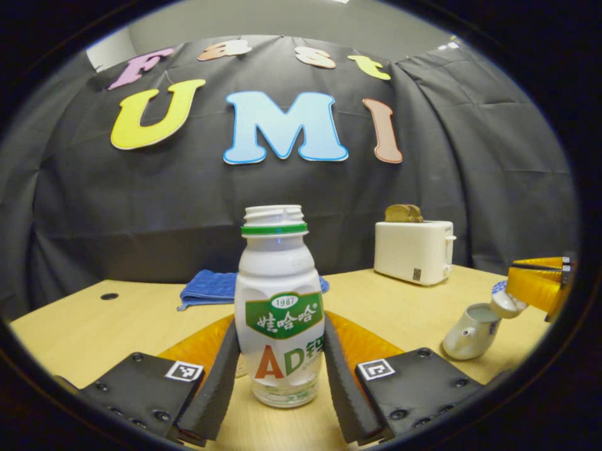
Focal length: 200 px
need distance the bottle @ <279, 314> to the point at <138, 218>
About 24.8 inches
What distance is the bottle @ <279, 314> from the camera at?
About 3.9 inches
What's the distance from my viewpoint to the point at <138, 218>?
About 18.9 inches
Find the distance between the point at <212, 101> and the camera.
About 20.7 inches
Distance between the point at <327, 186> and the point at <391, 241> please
About 10.8 inches
